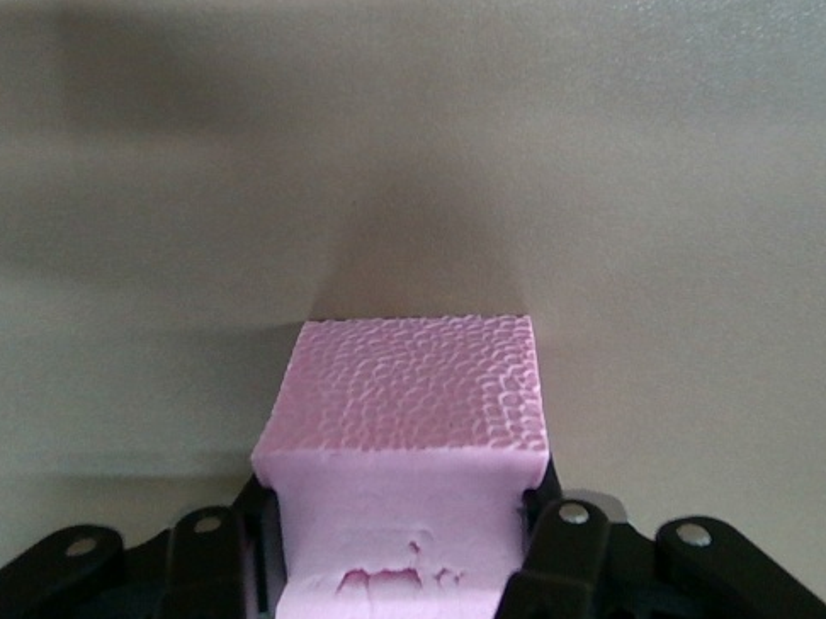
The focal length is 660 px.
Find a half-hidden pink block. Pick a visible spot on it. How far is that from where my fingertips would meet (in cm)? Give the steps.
Where the fingertips would meet: at (411, 456), depth: about 16.4 cm
Half-hidden pink block: at (403, 444), depth: about 12.7 cm
Forward = object depth - fingertip depth = 12.7 - 16.4 = -3.7 cm
Right of the fingertips: about 0.1 cm
Down from the fingertips: about -1.6 cm
Total distance = sqrt(forward^2 + right^2 + down^2) = sqrt((-3.7)^2 + 0.1^2 + (-1.6)^2) = 4.0 cm
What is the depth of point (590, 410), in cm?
18.4
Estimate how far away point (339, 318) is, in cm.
17.7
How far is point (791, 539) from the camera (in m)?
0.197
